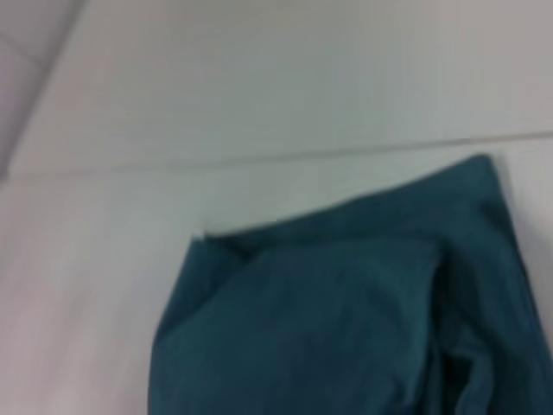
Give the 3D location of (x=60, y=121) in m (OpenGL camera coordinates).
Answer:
(-0.318, 0.127, -0.757)

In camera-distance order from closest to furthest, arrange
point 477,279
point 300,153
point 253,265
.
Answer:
point 477,279, point 253,265, point 300,153

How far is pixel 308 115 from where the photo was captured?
0.50m

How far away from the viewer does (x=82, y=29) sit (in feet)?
2.78

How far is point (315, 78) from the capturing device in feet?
1.70

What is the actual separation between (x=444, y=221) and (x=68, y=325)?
1.319 ft

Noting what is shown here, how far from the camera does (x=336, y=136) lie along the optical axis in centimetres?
47.2

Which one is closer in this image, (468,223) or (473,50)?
(468,223)

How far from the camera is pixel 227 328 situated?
1.241 feet

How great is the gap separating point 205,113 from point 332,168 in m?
0.20

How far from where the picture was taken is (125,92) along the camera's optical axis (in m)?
0.70

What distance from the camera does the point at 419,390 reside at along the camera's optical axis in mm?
317

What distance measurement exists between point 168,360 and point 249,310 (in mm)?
69

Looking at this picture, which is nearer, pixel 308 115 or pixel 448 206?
pixel 448 206

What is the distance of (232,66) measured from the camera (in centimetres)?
59.9

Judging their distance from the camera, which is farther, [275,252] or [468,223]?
[275,252]

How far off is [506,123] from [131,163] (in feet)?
1.36

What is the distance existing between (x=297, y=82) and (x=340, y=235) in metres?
0.19

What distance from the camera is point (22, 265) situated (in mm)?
650

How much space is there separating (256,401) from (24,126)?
0.65 meters

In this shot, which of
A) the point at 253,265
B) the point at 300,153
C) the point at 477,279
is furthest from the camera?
the point at 300,153

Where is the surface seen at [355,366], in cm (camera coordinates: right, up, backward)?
(4.7, -10.0, -33.7)

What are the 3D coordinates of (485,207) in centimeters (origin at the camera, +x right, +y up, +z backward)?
(14.3, 0.1, -37.0)
